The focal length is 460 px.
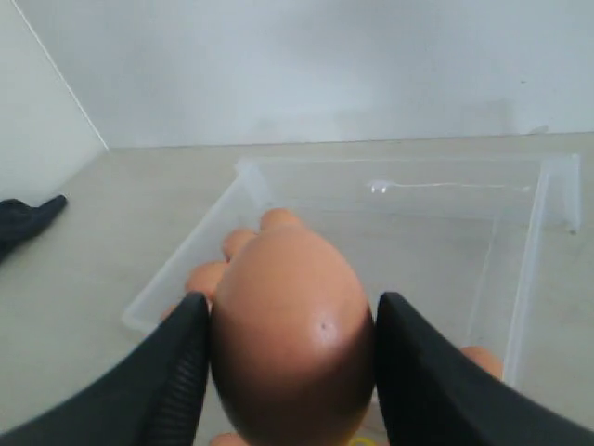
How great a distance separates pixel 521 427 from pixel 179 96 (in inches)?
29.99

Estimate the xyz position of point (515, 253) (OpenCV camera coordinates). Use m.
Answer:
(0.188, 0.042, 0.394)

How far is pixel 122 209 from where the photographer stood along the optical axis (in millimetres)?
731

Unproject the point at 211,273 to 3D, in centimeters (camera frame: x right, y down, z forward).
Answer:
(-8.1, 6.7, 43.8)

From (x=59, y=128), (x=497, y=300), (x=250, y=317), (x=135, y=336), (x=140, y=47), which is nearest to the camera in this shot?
(x=250, y=317)

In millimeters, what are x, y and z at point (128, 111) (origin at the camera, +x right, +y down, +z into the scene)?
(-311, -170, 857)

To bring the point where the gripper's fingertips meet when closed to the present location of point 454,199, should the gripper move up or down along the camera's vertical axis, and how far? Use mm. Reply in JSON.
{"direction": "up", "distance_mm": 36}

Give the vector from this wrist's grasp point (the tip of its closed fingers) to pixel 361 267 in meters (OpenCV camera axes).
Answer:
(0.064, 0.030, 0.323)

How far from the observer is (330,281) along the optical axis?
0.103 m

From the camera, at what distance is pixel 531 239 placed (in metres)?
0.329

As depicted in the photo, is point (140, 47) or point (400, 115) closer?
point (400, 115)

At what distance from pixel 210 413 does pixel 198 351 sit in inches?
12.05

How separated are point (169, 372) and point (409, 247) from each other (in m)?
0.382

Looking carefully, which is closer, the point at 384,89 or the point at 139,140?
the point at 384,89

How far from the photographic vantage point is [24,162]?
84.3cm

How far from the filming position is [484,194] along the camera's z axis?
1.406ft

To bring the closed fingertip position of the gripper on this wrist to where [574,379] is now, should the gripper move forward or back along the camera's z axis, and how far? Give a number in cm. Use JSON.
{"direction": "forward", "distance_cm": 17.7}

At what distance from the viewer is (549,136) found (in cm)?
50.8

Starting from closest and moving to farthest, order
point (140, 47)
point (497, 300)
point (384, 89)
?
point (497, 300) → point (384, 89) → point (140, 47)

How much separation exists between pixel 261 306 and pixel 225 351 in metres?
0.013

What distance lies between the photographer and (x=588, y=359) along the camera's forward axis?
304 mm

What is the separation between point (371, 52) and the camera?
1.795 ft

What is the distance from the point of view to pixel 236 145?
2.534ft

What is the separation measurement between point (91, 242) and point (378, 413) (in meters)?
0.521

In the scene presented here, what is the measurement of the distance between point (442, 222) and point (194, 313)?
15.34 inches

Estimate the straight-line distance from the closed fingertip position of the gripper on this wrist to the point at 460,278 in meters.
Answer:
0.308
